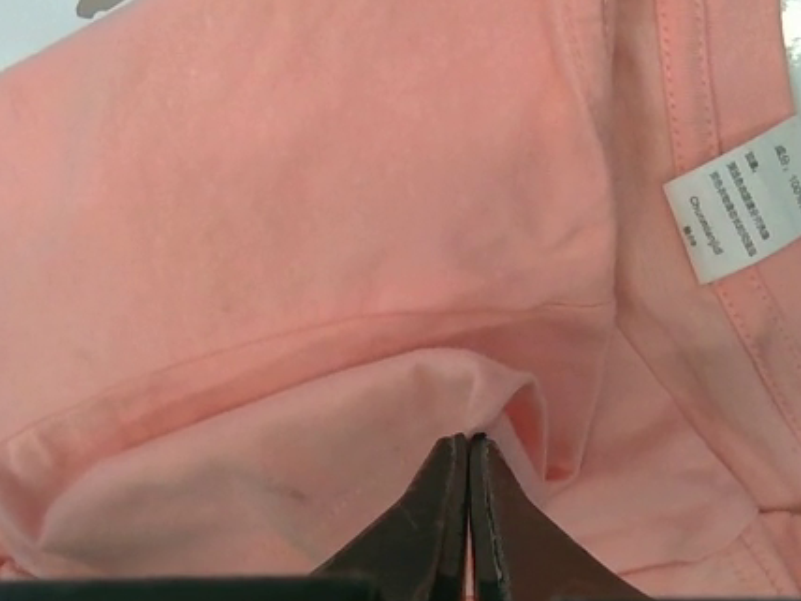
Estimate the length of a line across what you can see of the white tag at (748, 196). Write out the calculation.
Actual span ≈ 2.5 cm
Edges: (726, 153), (777, 251)
Span in pixels = √((777 − 726)² + (251 − 153)²) = 110 px
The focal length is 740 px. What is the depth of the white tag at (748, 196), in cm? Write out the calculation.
Distance = focal length × actual span / span in pixels = 740 × 2.5 / 110 = 16.8 cm
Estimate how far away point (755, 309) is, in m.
0.177
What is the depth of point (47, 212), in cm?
19.8
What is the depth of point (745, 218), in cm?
16.7
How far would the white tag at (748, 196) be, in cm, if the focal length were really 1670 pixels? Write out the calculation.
Distance = focal length × actual span / span in pixels = 1670 × 2.5 / 110 = 38.0 cm
